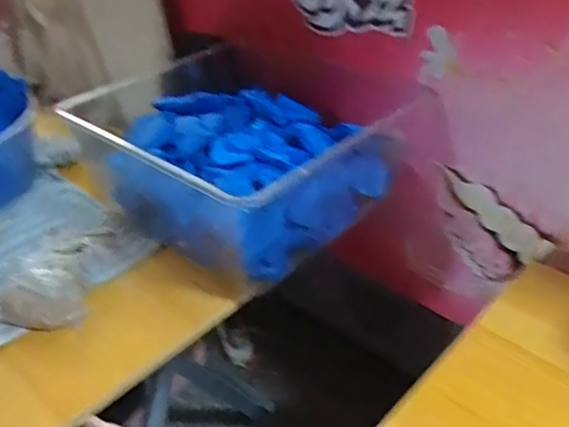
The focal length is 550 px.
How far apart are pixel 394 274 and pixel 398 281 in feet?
0.06

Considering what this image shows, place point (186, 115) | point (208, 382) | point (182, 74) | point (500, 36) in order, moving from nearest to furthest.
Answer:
point (500, 36) < point (186, 115) < point (182, 74) < point (208, 382)

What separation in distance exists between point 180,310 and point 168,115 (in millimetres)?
257

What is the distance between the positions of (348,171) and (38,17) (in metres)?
0.75

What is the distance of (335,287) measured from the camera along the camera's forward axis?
119.7 centimetres

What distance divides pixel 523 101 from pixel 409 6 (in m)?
0.18

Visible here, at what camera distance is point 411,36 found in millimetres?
686

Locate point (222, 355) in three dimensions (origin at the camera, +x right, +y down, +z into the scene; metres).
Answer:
(-0.136, 0.311, 1.204)

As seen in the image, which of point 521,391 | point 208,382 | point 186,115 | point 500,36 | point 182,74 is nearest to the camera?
point 521,391

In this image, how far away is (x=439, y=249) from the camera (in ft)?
2.69

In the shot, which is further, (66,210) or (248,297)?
(66,210)

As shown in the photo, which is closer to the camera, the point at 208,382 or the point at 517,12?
the point at 517,12

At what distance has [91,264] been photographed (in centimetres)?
62.3

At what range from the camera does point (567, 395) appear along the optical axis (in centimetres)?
52.8

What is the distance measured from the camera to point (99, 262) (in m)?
0.63

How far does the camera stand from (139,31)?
3.533ft

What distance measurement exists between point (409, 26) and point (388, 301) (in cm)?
63.6

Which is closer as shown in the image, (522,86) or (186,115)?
(522,86)

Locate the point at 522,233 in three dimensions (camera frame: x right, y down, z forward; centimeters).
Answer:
(28.3, 2.4, 65.7)

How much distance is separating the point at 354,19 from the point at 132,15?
0.52 meters

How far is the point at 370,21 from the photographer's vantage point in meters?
0.72

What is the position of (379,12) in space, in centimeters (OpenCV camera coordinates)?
(12.1, -25.7, 70.7)

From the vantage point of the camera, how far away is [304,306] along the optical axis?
1.19 meters
